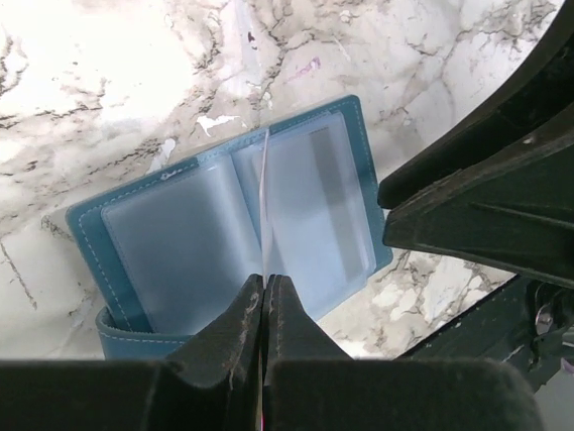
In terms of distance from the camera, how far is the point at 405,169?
196mm

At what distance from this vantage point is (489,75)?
0.31 metres

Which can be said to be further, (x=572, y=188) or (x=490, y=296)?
(x=490, y=296)

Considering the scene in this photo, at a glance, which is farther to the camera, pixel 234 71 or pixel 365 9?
pixel 365 9

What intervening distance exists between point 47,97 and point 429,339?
0.913ft

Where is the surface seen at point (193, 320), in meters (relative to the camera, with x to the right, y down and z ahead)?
(-0.041, 0.046, 0.189)

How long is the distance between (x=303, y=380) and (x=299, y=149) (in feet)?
0.61

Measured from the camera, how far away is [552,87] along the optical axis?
0.17 meters

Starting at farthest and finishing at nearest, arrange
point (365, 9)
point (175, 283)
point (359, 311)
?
point (359, 311), point (365, 9), point (175, 283)

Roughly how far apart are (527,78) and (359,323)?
0.531 feet

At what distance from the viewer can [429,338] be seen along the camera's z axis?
0.31 metres

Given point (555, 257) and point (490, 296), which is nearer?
point (555, 257)

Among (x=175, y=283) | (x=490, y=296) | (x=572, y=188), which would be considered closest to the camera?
(x=572, y=188)

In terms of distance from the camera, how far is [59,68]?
0.16 metres

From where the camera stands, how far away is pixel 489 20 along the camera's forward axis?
307 mm

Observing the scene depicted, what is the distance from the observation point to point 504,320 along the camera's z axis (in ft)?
1.20

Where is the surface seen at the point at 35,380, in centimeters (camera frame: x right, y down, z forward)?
(-1.9, 1.2, 3.2)

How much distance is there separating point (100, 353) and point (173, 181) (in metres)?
0.08

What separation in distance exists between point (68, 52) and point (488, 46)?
275mm

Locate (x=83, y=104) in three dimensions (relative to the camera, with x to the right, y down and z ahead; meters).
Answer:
(-0.078, -0.043, 0.169)

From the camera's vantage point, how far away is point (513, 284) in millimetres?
366

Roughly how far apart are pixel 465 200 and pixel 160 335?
12.5cm

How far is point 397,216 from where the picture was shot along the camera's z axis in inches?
6.82
